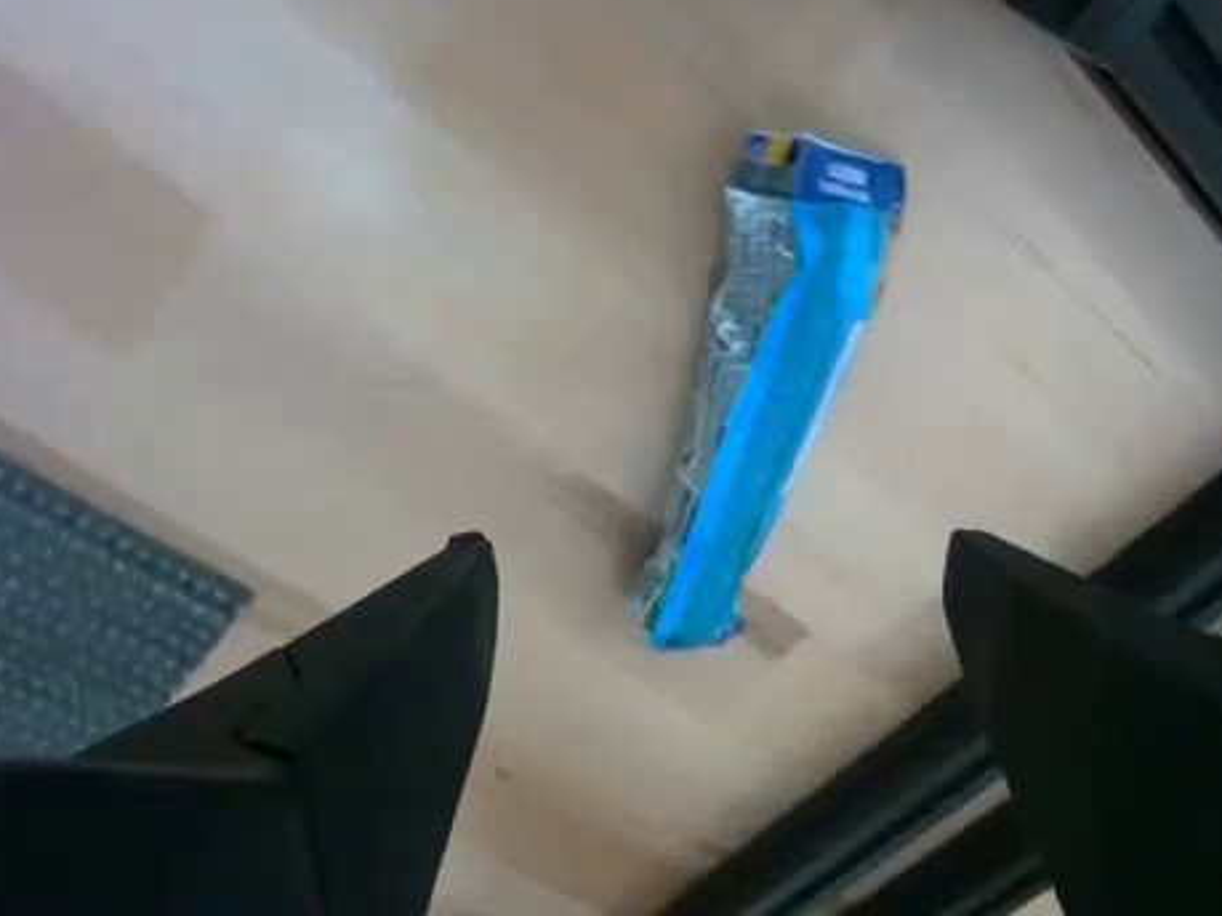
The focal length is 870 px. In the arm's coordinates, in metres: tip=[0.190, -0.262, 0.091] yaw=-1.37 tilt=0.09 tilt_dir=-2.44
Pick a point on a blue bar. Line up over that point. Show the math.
Blue bar: at (778, 382)
Going straight down, the gripper lands at: (689, 331)
Gap right in the picture ≈ 0.017 m
Gap up in the picture ≈ -0.002 m
Picture right, in the arm's axes = (cos(yaw), sin(yaw)) = (cos(-1.37), sin(-1.37)) = (0.199, -0.980)
Picture up, in the arm's axes = (-sin(yaw), cos(yaw)) = (0.980, 0.199)
Move = gap right × picture right + gap up × picture up = 0.017 × (0.199, -0.980) + (-0.002) × (0.980, 0.199) = (0.001, -0.017) m
New position = tip + move = (0.190, -0.262) + (0.001, -0.017) = (0.191, -0.279) m
Distance to move = √(0.001² + (-0.017)²) = 0.017 m
Lined up already (within 0.02 m)? 0.017 < 0.02, so yes
